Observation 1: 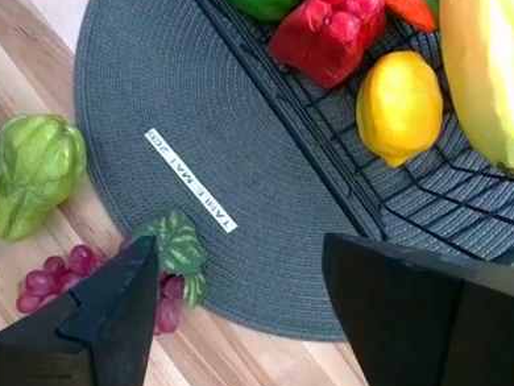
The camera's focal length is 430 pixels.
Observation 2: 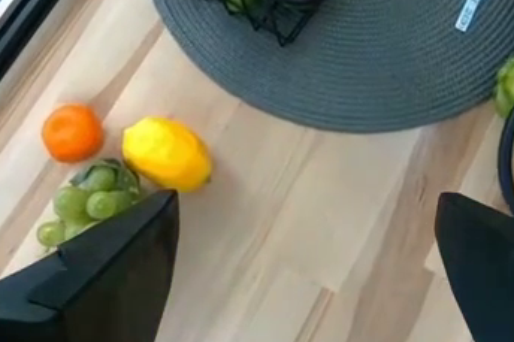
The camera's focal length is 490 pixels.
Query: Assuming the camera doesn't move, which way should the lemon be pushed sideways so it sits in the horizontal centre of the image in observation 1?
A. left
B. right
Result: A.
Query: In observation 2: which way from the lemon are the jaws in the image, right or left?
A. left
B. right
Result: B.
